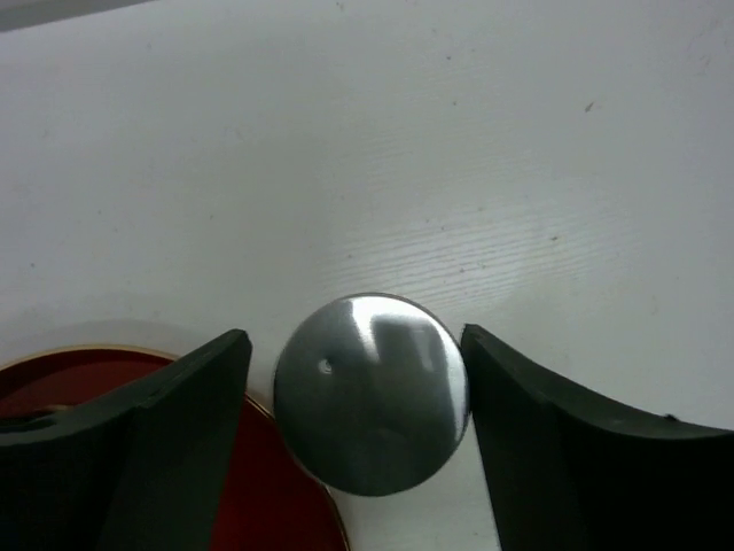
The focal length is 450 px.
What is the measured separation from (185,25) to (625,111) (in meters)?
0.301

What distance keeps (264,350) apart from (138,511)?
0.657ft

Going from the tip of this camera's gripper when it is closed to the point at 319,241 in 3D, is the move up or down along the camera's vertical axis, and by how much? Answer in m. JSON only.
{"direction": "up", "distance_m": 0.043}

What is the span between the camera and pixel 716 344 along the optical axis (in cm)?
26.9

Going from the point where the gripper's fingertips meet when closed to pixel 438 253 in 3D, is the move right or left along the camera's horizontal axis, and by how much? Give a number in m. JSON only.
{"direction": "right", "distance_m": 0.048}

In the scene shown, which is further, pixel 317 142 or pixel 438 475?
pixel 317 142

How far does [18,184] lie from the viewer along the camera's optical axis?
0.976 ft

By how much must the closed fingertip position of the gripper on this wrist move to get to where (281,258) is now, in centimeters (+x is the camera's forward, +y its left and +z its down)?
(13.6, 5.0, -3.2)

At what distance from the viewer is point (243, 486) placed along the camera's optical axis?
26.7 centimetres

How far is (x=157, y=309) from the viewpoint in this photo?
284 millimetres

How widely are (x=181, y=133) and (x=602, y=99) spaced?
278 millimetres

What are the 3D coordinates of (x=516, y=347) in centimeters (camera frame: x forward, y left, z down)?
(27.4, -9.0, 4.1)

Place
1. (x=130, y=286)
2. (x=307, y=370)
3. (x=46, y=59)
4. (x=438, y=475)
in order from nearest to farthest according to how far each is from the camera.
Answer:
(x=307, y=370) < (x=438, y=475) < (x=130, y=286) < (x=46, y=59)

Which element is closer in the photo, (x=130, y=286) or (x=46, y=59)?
(x=130, y=286)

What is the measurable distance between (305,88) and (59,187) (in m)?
0.176

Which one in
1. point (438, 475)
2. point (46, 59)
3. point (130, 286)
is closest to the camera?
point (438, 475)

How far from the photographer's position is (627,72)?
0.293 meters

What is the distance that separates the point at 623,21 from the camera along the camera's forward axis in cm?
29.7

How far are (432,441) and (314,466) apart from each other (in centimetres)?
3.4

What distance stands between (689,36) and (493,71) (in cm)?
13.2

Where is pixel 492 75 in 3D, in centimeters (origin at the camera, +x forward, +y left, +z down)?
(29.5, -8.2, -13.5)

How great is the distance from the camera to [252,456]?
26.7cm

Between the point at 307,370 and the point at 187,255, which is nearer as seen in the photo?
the point at 307,370

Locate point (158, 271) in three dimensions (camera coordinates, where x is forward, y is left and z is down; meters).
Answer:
(0.287, 0.134, -0.005)

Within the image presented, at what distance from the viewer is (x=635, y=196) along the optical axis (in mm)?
282

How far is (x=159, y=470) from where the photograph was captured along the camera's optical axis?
88 millimetres

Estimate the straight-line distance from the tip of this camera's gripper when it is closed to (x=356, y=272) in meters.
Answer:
0.135
